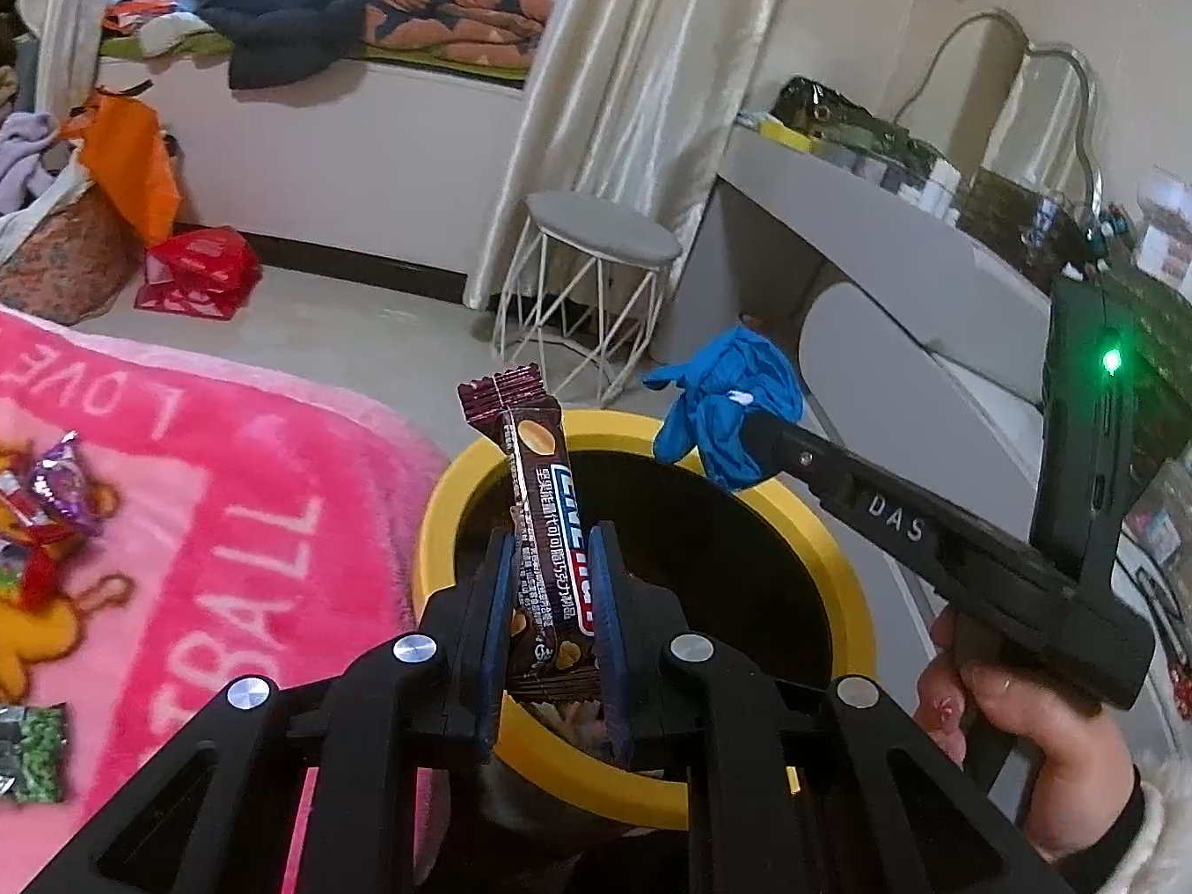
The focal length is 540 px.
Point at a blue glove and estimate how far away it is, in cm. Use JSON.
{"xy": [737, 377], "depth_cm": 22.8}
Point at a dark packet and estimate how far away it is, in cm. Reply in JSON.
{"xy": [512, 408], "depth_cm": 13.8}
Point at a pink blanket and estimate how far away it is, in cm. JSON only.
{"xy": [263, 503], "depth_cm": 25.9}
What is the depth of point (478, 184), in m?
1.337
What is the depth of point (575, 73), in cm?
104.4
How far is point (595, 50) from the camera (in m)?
1.014
